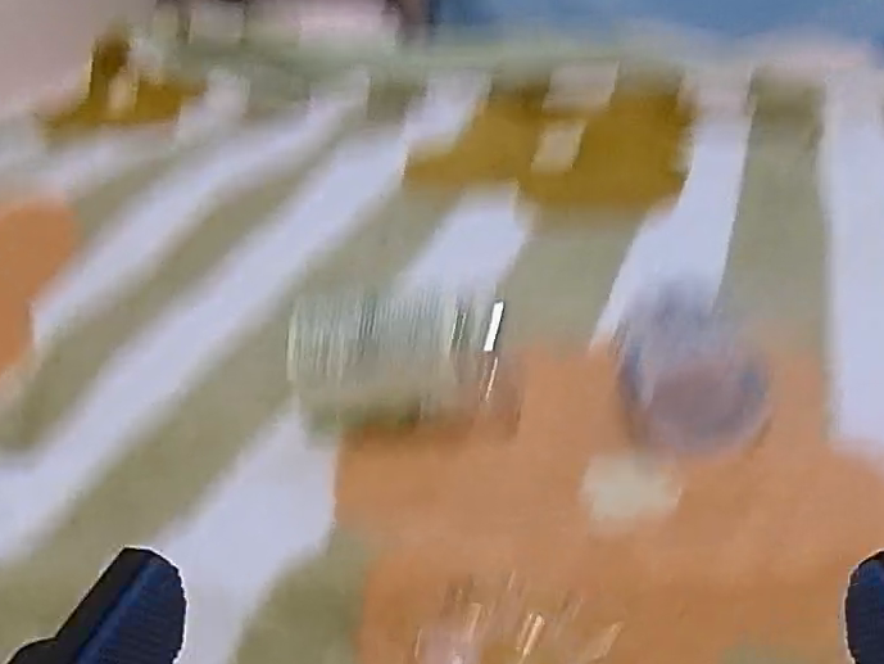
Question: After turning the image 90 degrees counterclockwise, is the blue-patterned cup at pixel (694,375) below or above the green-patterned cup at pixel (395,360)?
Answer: above

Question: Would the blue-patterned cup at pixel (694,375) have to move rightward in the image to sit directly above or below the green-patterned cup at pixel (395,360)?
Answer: no

